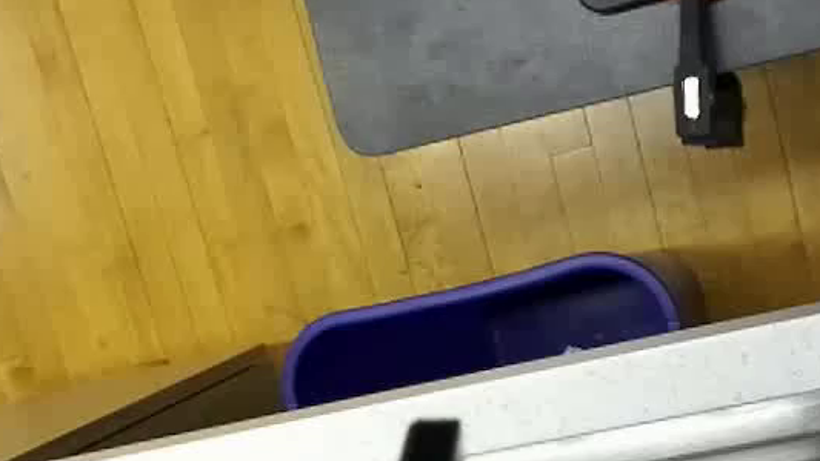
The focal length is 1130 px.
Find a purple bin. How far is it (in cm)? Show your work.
Location: (485, 320)
Endpoints: (284, 364), (677, 282)
Apparent size = √((677 − 284)² + (364 − 282)²) = 401 px
Real size ≈ 42.6 cm
Depth = focal length × real size ÷ apparent size = 1130 × 42.6 ÷ 401 = 120.0 cm
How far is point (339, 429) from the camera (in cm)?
65.9
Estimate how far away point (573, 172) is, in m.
1.469
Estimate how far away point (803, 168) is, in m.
1.428
